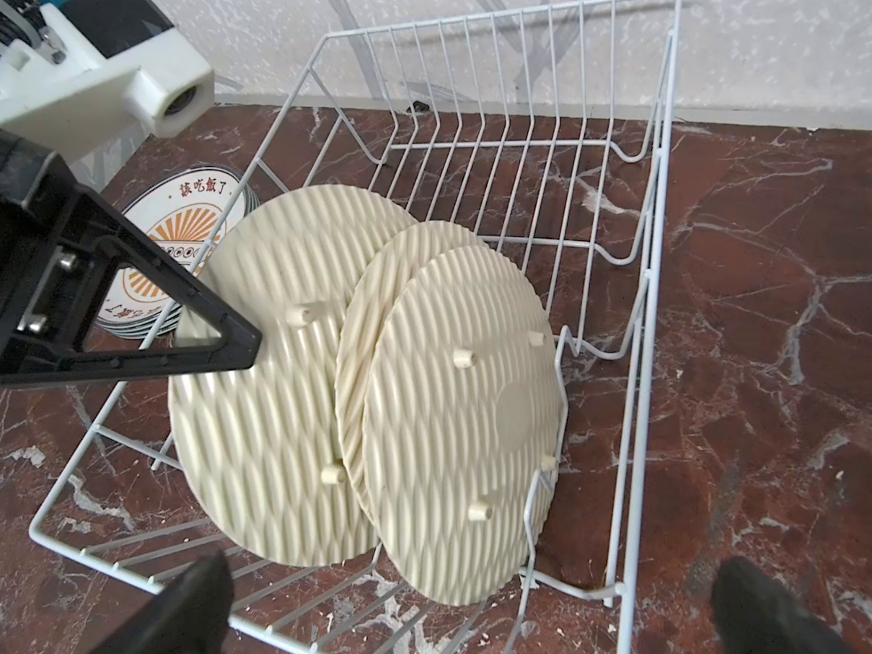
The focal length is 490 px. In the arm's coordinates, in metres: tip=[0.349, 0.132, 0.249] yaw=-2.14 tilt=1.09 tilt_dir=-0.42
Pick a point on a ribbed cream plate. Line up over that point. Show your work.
Ribbed cream plate: at (254, 429)
Going straight down, the gripper lands at: (579, 634)
Gap right in the picture ≈ -0.111 m
Gap up in the picture ≈ 0.060 m
Picture right, in the arm's axes = (cos(yaw), sin(yaw)) = (cos(-2.14), sin(-2.14)) = (-0.539, -0.842)
Picture up, in the arm's axes = (-sin(yaw), cos(yaw)) = (0.842, -0.539)
Move = gap right × picture right + gap up × picture up = -0.111 × (-0.539, -0.842) + 0.060 × (0.842, -0.539) = (0.110, 0.061) m
New position = tip + move = (0.349, 0.132) + (0.110, 0.061) = (0.459, 0.193) m
Distance to move = √(0.110² + 0.061²) = 0.126 m
Lined up to begin with (within 0.02 m)? 0.126 ≥ 0.02, so no
